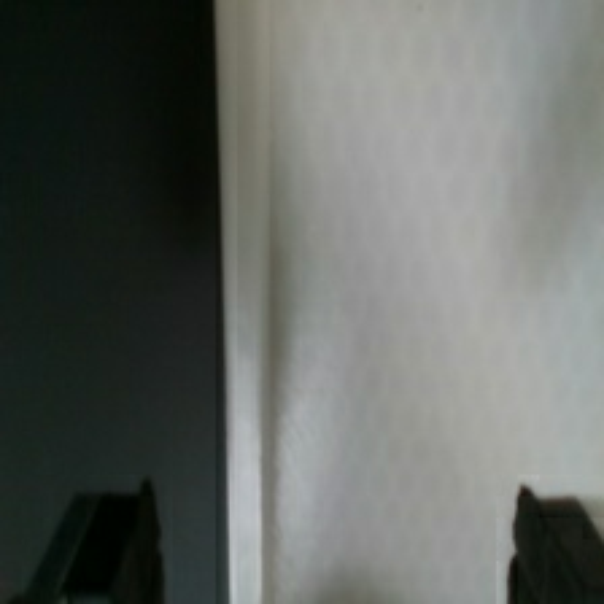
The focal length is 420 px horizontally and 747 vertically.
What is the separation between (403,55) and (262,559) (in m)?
0.084

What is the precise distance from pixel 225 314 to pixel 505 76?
0.071 metres

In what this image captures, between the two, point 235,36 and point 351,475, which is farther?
point 351,475

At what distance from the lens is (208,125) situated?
3.78 inches

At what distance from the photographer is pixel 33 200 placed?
0.101 m

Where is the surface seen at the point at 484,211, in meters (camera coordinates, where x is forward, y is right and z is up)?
(0.099, 0.041, 0.011)

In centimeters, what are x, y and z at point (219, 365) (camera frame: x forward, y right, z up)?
(10.9, -2.2, -1.0)

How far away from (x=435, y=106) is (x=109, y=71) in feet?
0.236

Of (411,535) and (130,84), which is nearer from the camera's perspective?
(130,84)

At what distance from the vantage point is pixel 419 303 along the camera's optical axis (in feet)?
0.343

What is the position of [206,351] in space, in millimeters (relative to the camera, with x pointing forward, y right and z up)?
(109, -25, -8)

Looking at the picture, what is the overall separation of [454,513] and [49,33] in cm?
11.9

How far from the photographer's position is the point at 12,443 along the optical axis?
0.115 m

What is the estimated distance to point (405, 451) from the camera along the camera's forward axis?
113 mm

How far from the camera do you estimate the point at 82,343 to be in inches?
4.28

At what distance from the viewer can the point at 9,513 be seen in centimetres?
12.0

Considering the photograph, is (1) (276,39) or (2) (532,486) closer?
(1) (276,39)

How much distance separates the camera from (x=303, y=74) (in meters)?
0.093

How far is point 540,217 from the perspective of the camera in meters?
0.100

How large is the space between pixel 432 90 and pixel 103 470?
10.1cm
